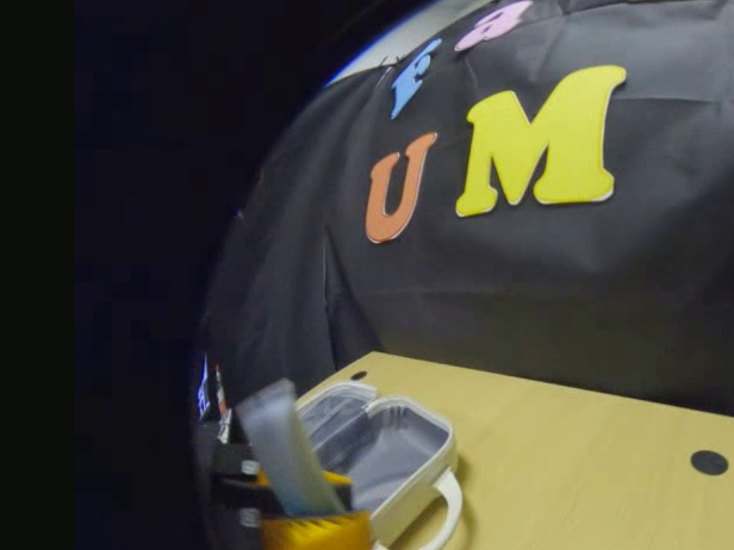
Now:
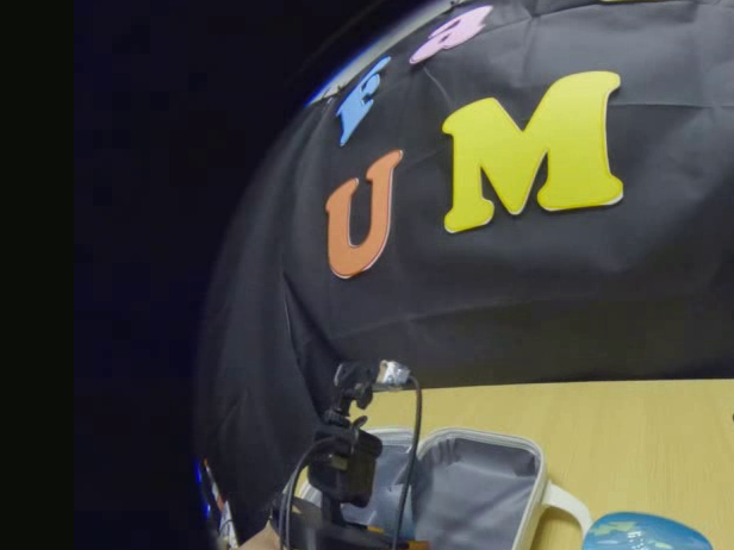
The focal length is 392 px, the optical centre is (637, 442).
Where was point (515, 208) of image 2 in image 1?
[514, 199]
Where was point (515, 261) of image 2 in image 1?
[508, 249]
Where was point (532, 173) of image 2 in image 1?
[532, 165]
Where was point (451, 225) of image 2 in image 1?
[460, 209]
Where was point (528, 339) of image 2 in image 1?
[514, 333]
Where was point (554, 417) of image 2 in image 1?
[508, 412]
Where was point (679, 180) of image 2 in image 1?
[674, 178]
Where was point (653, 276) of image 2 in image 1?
[640, 284]
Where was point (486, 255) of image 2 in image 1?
[485, 240]
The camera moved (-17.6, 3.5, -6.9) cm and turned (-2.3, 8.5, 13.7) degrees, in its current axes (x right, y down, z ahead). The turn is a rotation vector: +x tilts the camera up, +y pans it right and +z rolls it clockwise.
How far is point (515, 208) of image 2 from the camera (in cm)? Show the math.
Match in image 1: (514, 199)
Lens distortion: too large to triangulate
Estimated depth ≈ 54.5 cm
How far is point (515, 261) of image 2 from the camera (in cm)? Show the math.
Match in image 1: (508, 249)
Lens distortion: too large to triangulate
Estimated depth ≈ 61.0 cm
